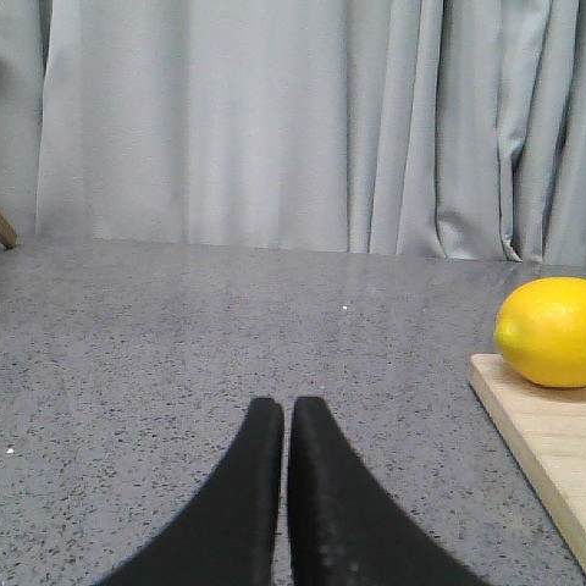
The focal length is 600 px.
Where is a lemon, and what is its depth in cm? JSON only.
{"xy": [568, 331], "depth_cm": 33.3}
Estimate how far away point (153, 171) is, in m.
0.71
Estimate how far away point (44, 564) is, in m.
0.23
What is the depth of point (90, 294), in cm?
54.0
